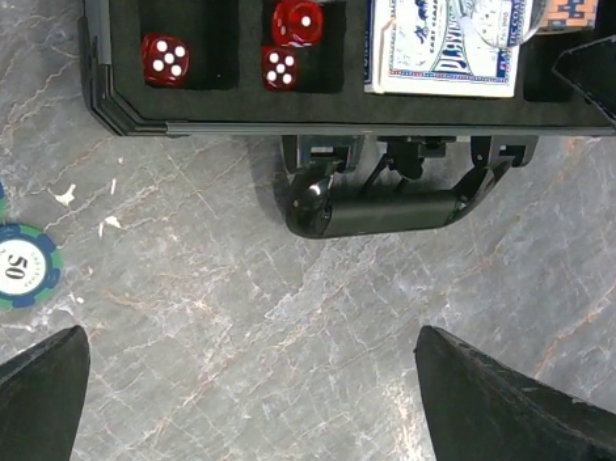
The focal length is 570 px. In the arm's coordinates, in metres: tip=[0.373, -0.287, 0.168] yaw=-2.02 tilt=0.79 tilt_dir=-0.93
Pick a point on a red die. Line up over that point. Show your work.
Red die: at (298, 16)
Going straight down, the gripper lands at: (125, 248)
Gap right in the picture ≈ 0.069 m
Gap up in the picture ≈ 0.106 m
Picture right, in the arm's axes = (cos(yaw), sin(yaw)) = (cos(-2.02), sin(-2.02)) = (-0.434, -0.901)
Picture up, in the arm's axes = (-sin(yaw), cos(yaw)) = (0.901, -0.434)
Move = gap right × picture right + gap up × picture up = 0.069 × (-0.434, -0.901) + 0.106 × (0.901, -0.434) = (0.066, -0.108) m
Target = tip + move = (0.373, -0.287) + (0.066, -0.108) = (0.439, -0.395) m
Length of the move = √(0.066² + (-0.108)²) = 0.127 m
Lined up to begin with (within 0.02 m)? 0.127 ≥ 0.02, so no
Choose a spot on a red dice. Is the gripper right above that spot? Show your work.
Red dice: at (163, 49)
Going straight down, the gripper lands at: (125, 248)
Gap right in the picture ≈ 0.008 m
Gap up in the picture ≈ 0.088 m
Picture right, in the arm's axes = (cos(yaw), sin(yaw)) = (cos(-2.02), sin(-2.02)) = (-0.434, -0.901)
Picture up, in the arm's axes = (-sin(yaw), cos(yaw)) = (0.901, -0.434)
Move = gap right × picture right + gap up × picture up = 0.008 × (-0.434, -0.901) + 0.088 × (0.901, -0.434) = (0.076, -0.045) m
Target = tip + move = (0.373, -0.287) + (0.076, -0.045) = (0.449, -0.332) m
Length of the move = √(0.076² + (-0.045)²) = 0.088 m
Lined up (within 0.02 m)? 0.088 ≥ 0.02, so no
